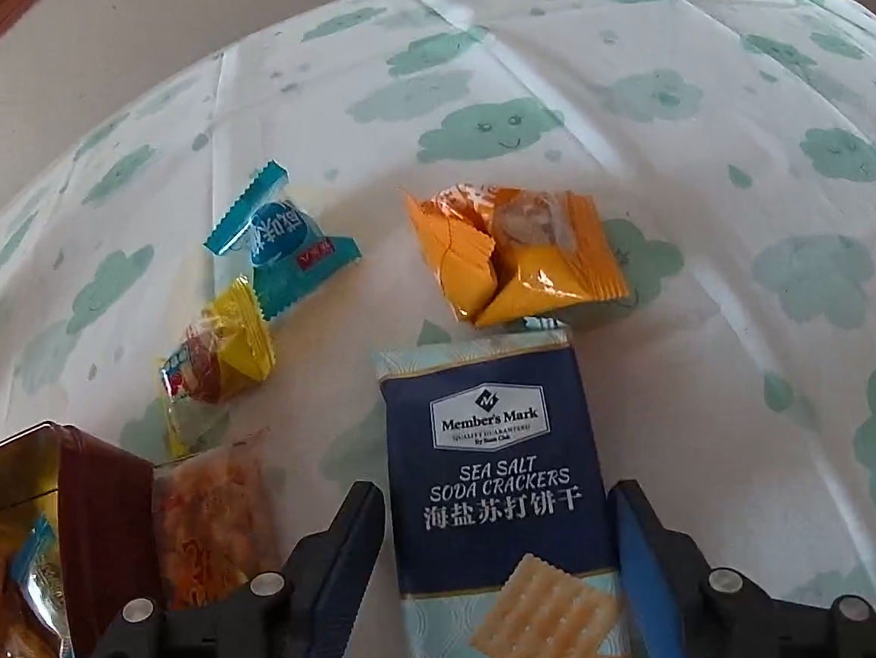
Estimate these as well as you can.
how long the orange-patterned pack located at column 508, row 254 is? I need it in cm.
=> About 5.6cm.
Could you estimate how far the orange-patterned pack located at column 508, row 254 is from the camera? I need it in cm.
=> About 12.3cm.
